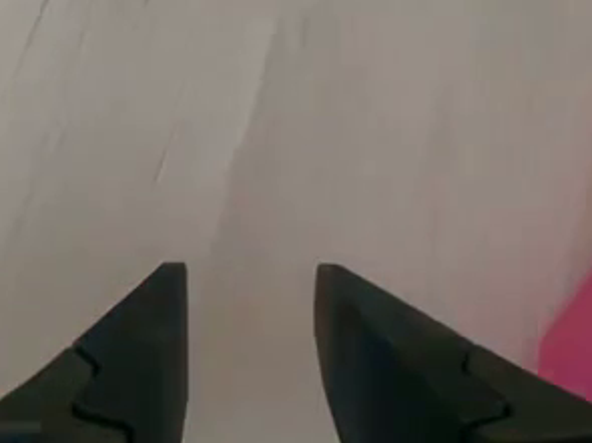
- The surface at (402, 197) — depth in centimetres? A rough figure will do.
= 17
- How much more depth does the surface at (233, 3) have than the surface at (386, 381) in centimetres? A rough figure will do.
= 8
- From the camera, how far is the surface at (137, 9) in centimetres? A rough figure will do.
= 16
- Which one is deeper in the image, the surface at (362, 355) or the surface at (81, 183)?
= surface at (81, 183)
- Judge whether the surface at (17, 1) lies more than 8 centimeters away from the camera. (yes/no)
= Yes
